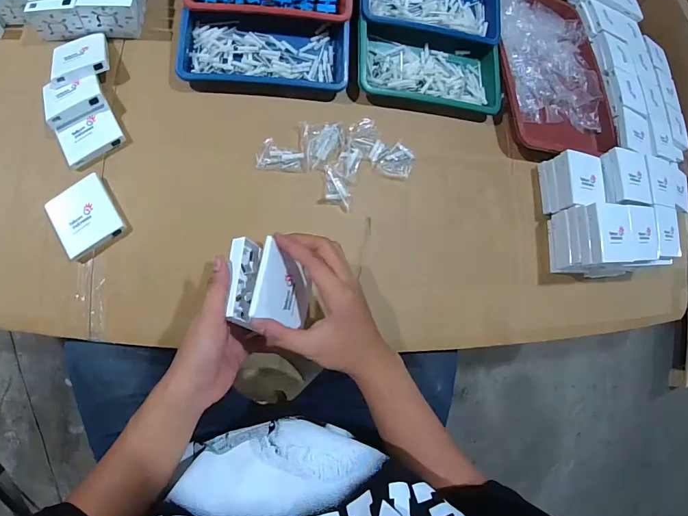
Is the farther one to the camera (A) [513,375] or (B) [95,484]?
(A) [513,375]

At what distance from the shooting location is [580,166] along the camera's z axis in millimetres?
572

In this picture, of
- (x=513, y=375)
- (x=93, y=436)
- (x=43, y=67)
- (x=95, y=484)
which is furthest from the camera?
(x=513, y=375)

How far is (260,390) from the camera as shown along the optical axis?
0.901 m

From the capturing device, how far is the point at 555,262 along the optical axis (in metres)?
0.621

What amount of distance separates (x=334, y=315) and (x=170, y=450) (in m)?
0.212

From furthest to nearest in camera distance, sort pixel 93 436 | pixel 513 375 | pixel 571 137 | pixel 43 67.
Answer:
pixel 513 375 → pixel 571 137 → pixel 43 67 → pixel 93 436

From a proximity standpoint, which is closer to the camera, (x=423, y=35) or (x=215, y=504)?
(x=215, y=504)

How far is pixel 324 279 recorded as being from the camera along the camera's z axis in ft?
1.339

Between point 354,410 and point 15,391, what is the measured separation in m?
1.158

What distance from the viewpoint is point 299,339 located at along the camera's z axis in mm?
394

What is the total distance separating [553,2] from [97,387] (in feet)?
3.411

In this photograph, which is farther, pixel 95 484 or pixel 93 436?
pixel 93 436

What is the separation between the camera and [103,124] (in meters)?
0.468

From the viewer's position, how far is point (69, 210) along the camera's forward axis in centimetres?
45.0

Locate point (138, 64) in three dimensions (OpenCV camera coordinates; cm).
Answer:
(-28.7, -28.2, 50.7)

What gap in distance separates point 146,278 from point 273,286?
0.196 m

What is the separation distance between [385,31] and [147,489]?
2.217ft

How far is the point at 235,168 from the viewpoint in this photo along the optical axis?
527mm

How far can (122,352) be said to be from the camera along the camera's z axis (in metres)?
0.506

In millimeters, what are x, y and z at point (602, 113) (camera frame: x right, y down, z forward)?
(519, -260, 671)

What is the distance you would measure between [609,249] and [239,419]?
560mm

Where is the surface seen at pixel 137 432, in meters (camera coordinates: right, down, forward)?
(-0.187, 0.171, 0.340)
